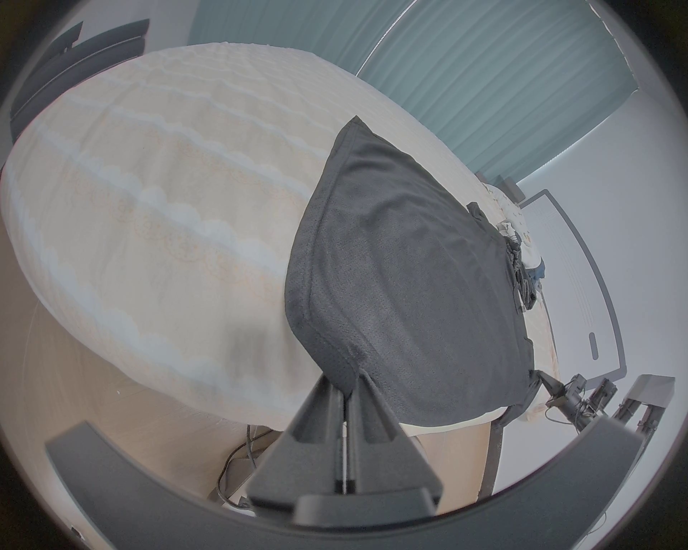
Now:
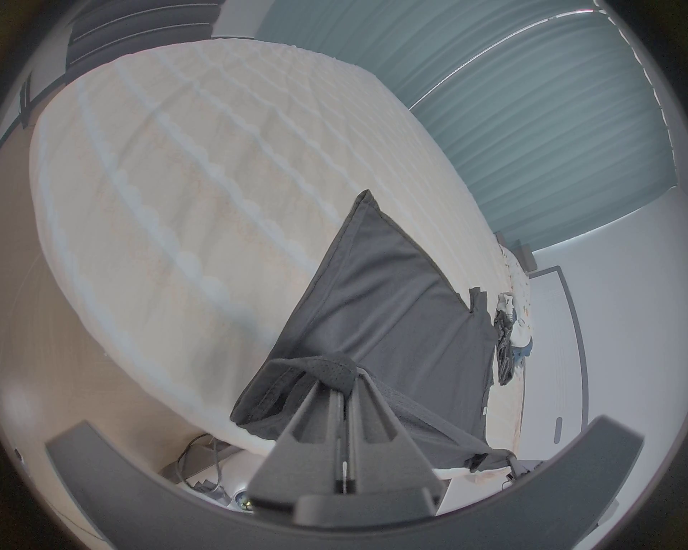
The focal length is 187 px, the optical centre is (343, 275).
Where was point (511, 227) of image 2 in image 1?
[488, 164]
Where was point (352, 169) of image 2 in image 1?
[311, 113]
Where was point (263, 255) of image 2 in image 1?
[234, 178]
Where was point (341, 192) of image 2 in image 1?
[305, 128]
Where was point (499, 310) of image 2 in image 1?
[502, 238]
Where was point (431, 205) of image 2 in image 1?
[402, 142]
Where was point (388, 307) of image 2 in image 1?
[389, 218]
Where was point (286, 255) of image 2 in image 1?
[259, 176]
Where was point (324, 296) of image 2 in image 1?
[312, 206]
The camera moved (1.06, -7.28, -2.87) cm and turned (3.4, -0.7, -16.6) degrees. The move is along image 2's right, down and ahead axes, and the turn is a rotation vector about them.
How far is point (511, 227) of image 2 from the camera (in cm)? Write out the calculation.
Match in image 1: (488, 164)
Lens distortion: too large to triangulate
Estimated depth ≈ 135.5 cm
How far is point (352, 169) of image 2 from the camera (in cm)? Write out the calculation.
Match in image 1: (311, 113)
Lens distortion: too large to triangulate
Estimated depth ≈ 27.5 cm
